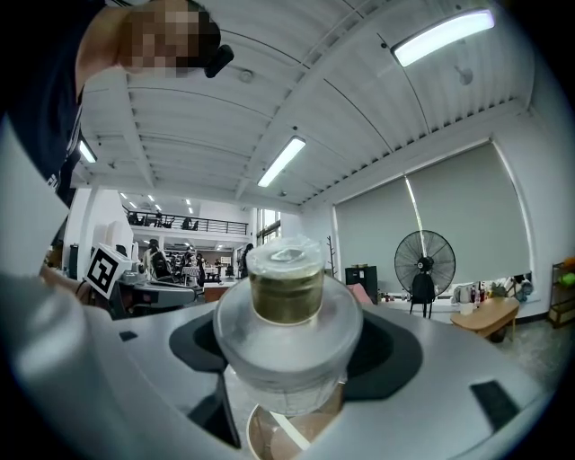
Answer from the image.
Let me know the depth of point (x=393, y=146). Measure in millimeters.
About 1785 millimeters.
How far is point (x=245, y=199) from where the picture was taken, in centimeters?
Roughly 329.7 centimeters from the viewpoint.
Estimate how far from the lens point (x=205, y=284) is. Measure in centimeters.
The camera is 241.2 centimeters from point (x=205, y=284).
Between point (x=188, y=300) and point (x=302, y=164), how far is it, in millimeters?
They're about 2629 millimeters apart.
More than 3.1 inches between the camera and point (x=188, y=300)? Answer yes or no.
yes
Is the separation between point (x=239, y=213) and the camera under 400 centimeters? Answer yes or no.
no
